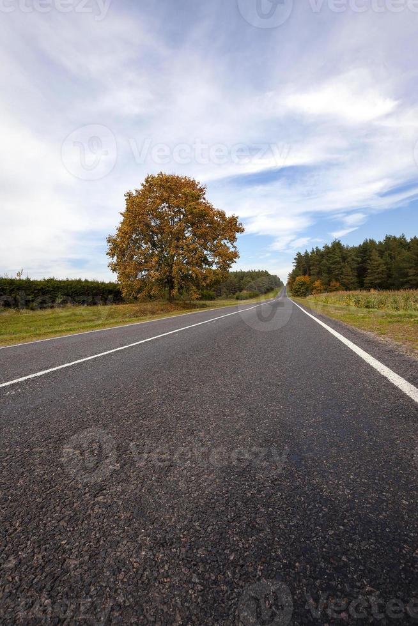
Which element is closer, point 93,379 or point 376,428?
point 376,428

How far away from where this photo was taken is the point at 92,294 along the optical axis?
23875mm

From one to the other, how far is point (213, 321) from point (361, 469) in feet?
31.9

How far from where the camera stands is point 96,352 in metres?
5.82

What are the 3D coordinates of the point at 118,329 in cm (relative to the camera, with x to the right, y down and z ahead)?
(-321, 58, 1046)

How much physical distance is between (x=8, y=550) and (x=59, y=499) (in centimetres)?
32

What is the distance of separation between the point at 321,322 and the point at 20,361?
28.1 feet

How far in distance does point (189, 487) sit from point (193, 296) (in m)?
21.5

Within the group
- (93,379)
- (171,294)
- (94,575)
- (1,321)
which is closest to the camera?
(94,575)

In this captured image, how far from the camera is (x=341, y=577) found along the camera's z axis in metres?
1.11

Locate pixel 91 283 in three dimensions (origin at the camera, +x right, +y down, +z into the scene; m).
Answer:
(-9.54, -2.36, 23.95)

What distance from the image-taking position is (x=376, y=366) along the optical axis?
13.1 ft

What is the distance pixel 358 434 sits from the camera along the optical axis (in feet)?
7.18

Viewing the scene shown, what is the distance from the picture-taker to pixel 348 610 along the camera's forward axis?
993mm

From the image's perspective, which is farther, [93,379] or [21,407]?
[93,379]

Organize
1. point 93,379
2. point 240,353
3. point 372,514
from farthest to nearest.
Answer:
point 240,353 → point 93,379 → point 372,514

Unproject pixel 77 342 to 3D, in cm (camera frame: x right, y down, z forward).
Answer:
(-338, 75, 755)

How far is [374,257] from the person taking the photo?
69250 mm

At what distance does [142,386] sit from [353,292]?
32.2 meters

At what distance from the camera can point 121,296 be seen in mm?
27375

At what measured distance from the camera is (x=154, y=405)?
2.88 meters

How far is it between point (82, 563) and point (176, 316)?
1517 cm

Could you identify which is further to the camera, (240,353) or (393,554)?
(240,353)
